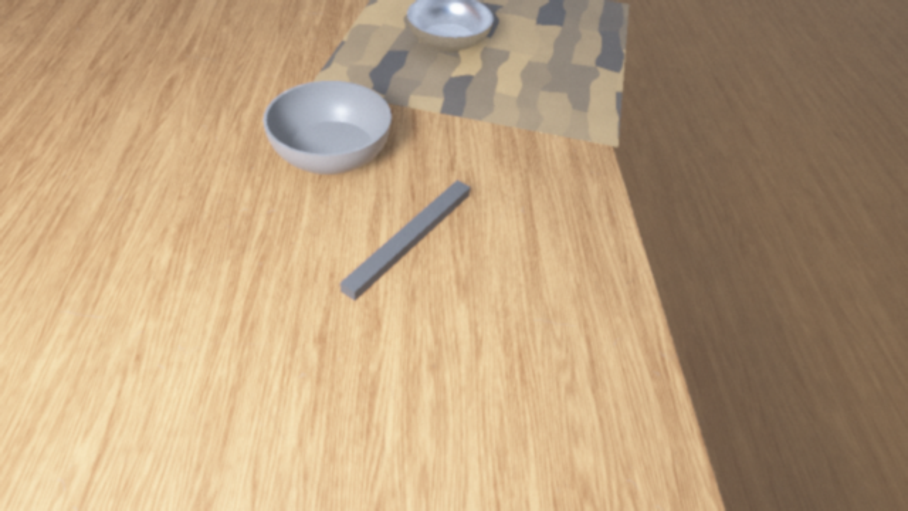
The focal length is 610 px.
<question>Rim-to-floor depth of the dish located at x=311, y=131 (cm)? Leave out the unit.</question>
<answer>3.7</answer>
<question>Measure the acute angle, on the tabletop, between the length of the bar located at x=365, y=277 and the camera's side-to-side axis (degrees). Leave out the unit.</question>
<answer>54</answer>
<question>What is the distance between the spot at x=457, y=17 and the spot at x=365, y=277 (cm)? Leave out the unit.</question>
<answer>45.9</answer>
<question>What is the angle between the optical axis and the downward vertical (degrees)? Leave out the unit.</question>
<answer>42</answer>
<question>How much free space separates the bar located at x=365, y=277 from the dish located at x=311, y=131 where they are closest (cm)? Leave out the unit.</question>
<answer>7.6</answer>
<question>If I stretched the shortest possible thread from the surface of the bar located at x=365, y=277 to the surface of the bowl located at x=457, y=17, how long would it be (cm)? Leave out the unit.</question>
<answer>23.3</answer>
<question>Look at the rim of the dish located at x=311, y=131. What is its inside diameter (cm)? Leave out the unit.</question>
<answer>11.7</answer>
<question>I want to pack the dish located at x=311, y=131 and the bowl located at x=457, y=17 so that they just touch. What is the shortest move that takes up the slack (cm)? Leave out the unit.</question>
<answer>14.8</answer>
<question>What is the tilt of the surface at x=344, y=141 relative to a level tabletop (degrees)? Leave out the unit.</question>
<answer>0</answer>
